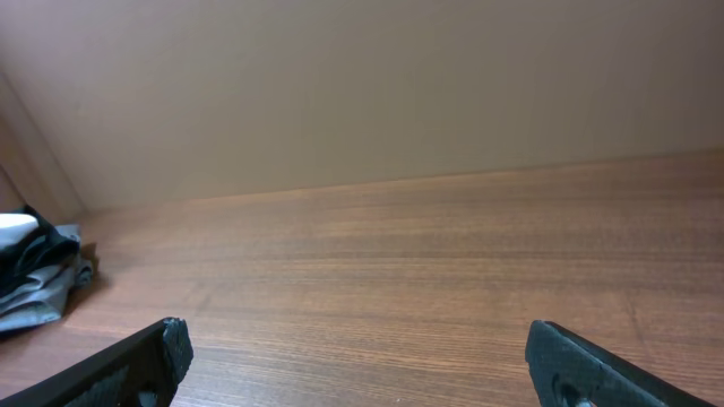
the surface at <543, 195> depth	19.1 in
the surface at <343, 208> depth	23.3 in
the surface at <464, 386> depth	10.8 in
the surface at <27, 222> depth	21.6 in
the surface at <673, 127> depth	19.0 in
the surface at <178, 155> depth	30.0 in
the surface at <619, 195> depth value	17.4 in
